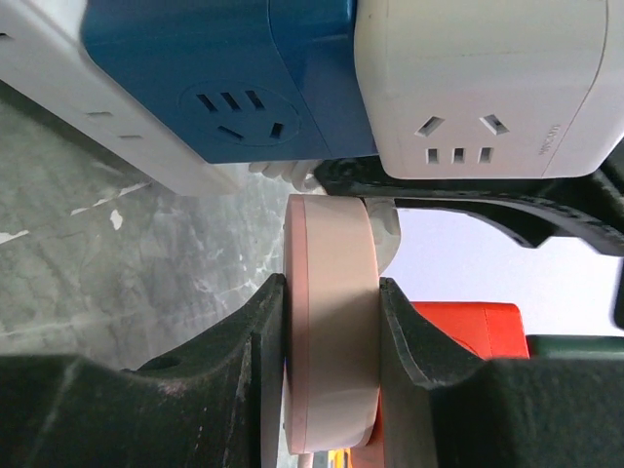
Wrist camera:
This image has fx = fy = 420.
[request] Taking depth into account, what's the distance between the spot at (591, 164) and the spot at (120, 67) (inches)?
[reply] ~4.6 in
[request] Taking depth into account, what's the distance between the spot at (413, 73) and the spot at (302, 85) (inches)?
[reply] ~1.2 in
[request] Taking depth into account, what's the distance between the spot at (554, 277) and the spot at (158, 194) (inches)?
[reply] ~22.6 in
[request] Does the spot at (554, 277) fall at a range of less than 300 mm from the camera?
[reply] No
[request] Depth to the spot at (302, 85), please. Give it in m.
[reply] ~0.100 m
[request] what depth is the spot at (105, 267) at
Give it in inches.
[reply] ~6.3 in
